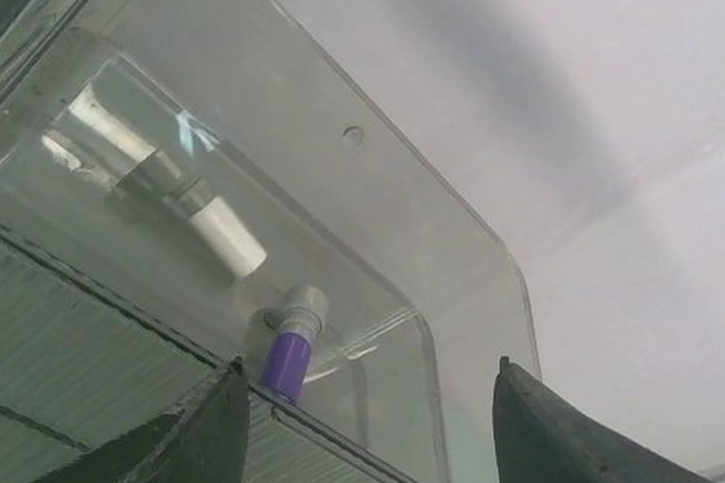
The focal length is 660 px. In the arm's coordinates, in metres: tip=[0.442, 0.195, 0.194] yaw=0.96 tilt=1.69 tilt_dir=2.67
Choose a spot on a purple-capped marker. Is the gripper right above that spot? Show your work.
Purple-capped marker: at (305, 305)
Going straight down, the gripper lands at: (288, 423)
Offset right in the image ~ 0.027 m
Offset up in the image ~ 0.089 m
Image right, in the arm's axes = (cos(yaw), sin(yaw)) = (cos(0.96), sin(0.96)) = (0.574, 0.819)
Image up, in the arm's axes = (-sin(yaw), cos(yaw)) = (-0.819, 0.574)
Move = offset right * image right + offset up * image up = 0.027 * (0.574, 0.819) + 0.089 * (-0.819, 0.574) = (-0.057, 0.073) m
Goal = tip + move = (0.442, 0.195) + (-0.057, 0.073) = (0.385, 0.268) m
Length of the move = sqrt((-0.057)**2 + 0.073**2) = 0.093 m
Lined up (within 0.02 m)? 0.093 >= 0.02, so no
